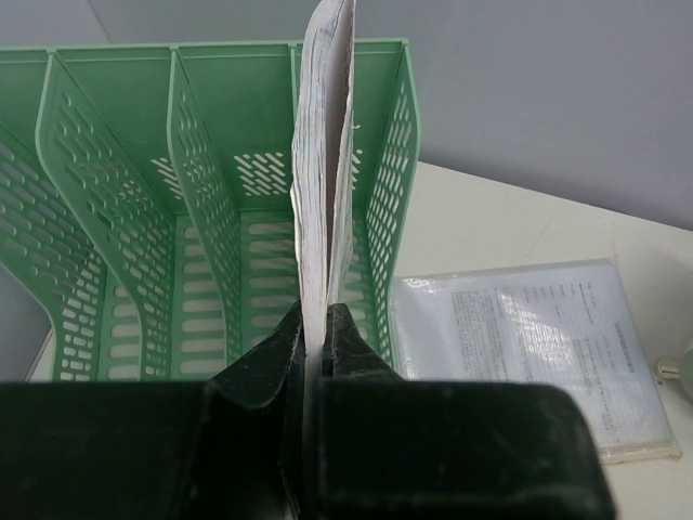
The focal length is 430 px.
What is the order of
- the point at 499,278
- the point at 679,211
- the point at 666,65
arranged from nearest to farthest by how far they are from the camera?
the point at 666,65, the point at 499,278, the point at 679,211

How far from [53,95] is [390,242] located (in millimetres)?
277

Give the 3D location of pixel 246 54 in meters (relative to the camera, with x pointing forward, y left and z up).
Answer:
(0.300, 0.065, 0.149)

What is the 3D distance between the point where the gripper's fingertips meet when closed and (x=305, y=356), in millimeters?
43

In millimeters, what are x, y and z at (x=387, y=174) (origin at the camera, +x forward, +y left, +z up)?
(383, -44, 80)

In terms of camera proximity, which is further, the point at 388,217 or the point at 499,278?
the point at 499,278

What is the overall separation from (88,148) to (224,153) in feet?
0.41

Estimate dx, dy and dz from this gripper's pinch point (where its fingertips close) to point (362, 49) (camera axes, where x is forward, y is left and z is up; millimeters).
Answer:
(150, -22, 169)

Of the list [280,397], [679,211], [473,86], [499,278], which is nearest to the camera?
[280,397]

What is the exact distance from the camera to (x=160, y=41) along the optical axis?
49.2 cm

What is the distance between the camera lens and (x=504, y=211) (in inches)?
22.36

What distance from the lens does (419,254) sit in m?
0.54

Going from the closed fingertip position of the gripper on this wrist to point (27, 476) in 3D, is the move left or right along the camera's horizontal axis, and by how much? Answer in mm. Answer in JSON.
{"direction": "left", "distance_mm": 17}

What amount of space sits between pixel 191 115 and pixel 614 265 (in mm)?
536

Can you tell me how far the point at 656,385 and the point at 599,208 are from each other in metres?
0.23

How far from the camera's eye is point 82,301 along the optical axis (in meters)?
0.45

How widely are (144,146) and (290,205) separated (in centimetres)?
18.9

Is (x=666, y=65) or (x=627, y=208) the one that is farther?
(x=627, y=208)

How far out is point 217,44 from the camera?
0.29 m

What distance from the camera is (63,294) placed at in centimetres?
41.3

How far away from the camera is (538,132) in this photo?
505 millimetres

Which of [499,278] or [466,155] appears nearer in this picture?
[499,278]

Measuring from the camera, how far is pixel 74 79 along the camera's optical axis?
30.4 centimetres

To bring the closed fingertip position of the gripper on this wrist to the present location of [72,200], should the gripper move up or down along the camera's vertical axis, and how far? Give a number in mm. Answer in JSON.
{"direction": "up", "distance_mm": 61}

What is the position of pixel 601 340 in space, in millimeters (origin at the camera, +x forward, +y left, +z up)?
(514, -321, -93)

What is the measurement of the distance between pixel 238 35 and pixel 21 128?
0.23 m

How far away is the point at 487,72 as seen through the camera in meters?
0.44
